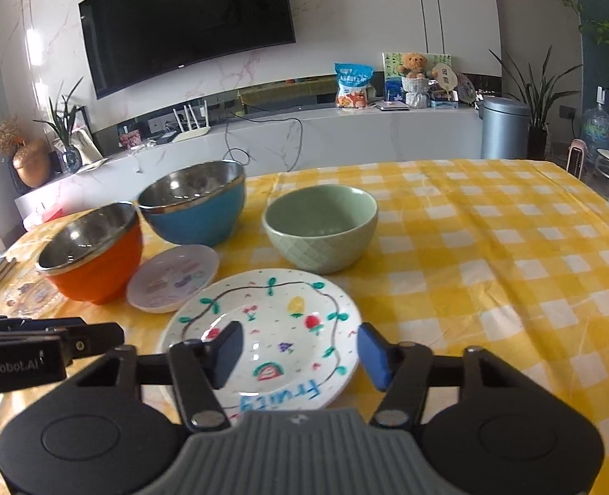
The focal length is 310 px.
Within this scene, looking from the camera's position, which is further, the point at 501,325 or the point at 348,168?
the point at 348,168

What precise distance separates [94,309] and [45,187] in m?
2.043

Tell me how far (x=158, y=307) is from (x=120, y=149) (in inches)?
74.97

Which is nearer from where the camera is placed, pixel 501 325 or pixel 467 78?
pixel 501 325

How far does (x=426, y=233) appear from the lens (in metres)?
0.299

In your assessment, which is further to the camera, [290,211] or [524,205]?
[524,205]

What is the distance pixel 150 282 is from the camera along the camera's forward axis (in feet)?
0.936

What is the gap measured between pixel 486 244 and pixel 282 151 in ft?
4.237

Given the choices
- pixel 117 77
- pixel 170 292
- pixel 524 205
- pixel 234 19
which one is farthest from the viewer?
pixel 117 77

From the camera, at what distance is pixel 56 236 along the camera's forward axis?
10.77 inches

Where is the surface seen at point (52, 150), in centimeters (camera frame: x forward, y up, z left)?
(162.6, 71.4, 180.6)

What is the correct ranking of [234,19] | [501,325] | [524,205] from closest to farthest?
[501,325] → [524,205] → [234,19]

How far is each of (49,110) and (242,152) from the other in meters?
1.476

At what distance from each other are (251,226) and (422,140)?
1301 mm

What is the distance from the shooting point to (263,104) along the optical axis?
5.153 feet

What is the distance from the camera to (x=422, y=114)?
1.319m

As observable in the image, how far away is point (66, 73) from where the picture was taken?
1331 mm

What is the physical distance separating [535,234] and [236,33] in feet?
5.051

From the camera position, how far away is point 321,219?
29.7cm

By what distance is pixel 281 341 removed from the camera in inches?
8.14

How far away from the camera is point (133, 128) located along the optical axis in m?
1.635

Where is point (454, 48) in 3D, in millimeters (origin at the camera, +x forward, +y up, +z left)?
(1303, 1085, -815)

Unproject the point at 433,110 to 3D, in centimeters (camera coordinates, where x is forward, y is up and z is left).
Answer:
(131.6, 65.9, -62.0)
